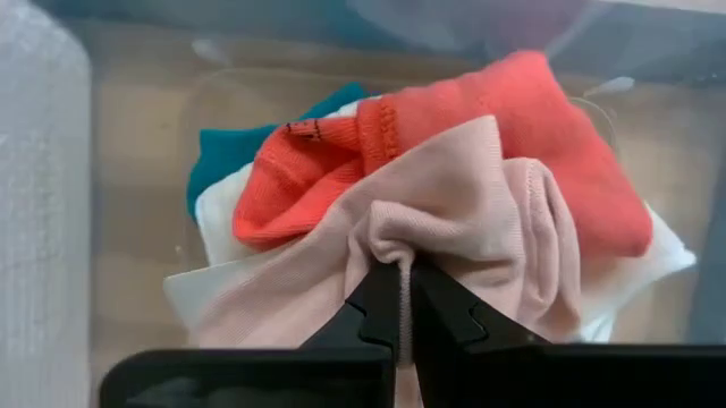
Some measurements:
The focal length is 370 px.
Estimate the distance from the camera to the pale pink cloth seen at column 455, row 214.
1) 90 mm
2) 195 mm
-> 1)
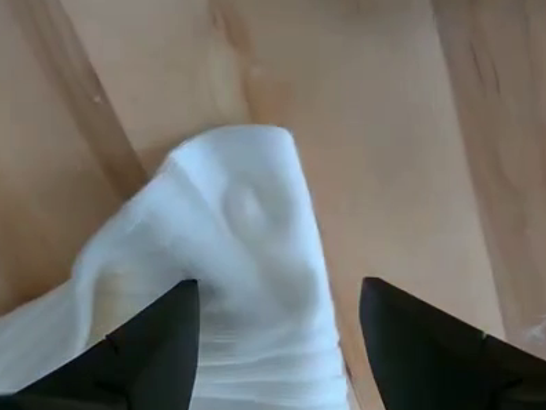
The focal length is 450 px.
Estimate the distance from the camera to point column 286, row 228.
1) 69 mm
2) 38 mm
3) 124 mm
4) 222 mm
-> 3)
